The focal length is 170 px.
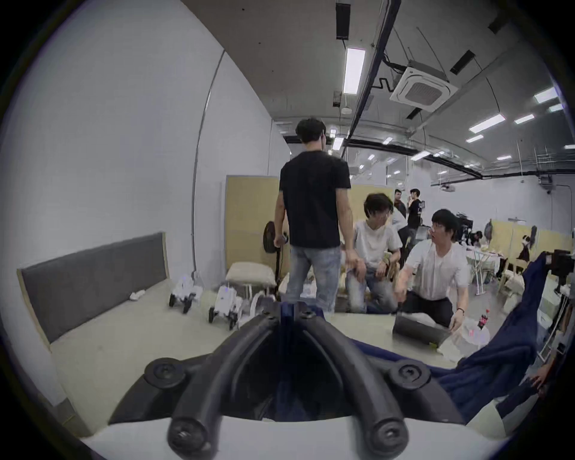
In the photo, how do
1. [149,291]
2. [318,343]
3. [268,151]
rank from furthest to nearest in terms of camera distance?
[268,151]
[149,291]
[318,343]

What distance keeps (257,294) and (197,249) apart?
1.069m

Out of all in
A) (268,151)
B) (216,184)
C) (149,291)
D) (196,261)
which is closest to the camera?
(149,291)

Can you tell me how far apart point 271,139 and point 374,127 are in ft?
15.755

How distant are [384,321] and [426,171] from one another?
813.3 cm

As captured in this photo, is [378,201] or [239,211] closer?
[378,201]

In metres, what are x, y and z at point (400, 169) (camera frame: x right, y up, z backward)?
(5.051, 2.708, -6.179)

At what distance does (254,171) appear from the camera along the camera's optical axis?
293.0cm

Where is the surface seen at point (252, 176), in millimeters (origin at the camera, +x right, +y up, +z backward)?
(-416, 642, -1934)

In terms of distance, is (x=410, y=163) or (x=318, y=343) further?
(x=410, y=163)

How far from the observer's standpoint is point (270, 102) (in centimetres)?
540.6

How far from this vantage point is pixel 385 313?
107.1 cm

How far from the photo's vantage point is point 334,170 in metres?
0.935

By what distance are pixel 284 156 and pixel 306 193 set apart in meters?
4.573

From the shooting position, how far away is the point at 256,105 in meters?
2.548

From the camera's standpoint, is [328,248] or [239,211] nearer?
[328,248]

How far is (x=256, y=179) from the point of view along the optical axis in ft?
6.337

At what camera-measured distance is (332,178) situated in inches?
37.32

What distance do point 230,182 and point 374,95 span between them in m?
6.120

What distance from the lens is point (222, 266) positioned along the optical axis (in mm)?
2140

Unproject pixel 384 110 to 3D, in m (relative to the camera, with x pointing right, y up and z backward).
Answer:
(3.833, 4.774, -4.912)

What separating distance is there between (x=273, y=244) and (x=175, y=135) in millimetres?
1464

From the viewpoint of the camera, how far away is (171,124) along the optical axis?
3.322ft
